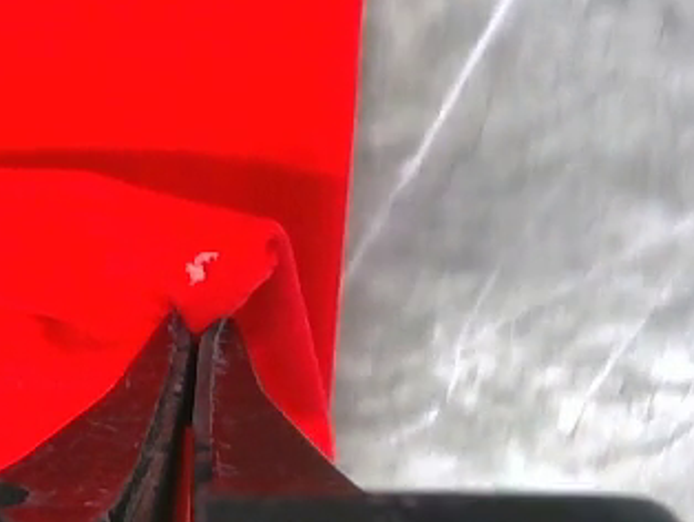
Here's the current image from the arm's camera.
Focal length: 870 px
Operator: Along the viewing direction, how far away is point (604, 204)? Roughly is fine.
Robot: About 224 mm
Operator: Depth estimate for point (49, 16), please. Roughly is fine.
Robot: About 170 mm
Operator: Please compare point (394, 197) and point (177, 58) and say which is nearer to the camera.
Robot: Point (177, 58)
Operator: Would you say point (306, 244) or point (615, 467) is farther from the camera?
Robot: Point (615, 467)
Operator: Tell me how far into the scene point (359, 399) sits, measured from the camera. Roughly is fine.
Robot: About 232 mm
